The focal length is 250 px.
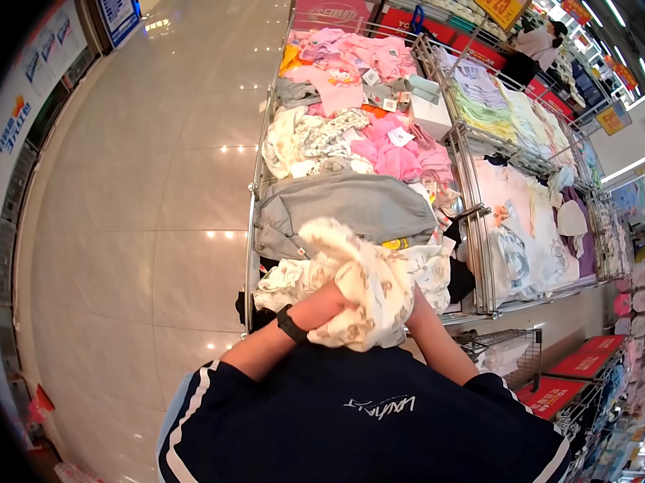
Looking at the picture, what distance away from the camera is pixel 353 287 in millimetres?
294

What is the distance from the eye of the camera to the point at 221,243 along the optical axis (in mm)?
1404

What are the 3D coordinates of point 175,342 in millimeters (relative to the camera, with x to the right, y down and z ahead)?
(-924, 608, 1245)

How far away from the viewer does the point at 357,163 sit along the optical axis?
28.32 inches

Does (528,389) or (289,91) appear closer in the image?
(289,91)

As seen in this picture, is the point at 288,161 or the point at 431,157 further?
the point at 431,157

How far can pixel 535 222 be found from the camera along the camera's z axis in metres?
0.92

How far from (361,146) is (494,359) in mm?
1218

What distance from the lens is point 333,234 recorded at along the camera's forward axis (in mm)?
312

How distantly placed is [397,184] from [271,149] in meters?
0.39

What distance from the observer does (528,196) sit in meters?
0.94

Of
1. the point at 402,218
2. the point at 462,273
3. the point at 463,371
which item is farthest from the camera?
the point at 462,273

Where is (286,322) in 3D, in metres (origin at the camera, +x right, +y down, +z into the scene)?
(-0.055, 0.119, 0.350)

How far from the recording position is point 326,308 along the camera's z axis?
0.31 meters

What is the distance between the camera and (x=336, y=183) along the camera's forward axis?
65.2cm

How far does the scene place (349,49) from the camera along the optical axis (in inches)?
35.06

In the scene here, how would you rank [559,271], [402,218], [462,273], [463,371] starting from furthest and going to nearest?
[559,271], [462,273], [402,218], [463,371]

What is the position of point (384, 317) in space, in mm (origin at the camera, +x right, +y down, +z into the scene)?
(77, 97, 297)

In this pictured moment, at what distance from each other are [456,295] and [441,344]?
1.556 ft

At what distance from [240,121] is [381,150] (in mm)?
1511

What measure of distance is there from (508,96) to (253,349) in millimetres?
1968

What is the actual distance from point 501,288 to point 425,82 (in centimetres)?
90.7

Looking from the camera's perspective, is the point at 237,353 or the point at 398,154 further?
the point at 398,154
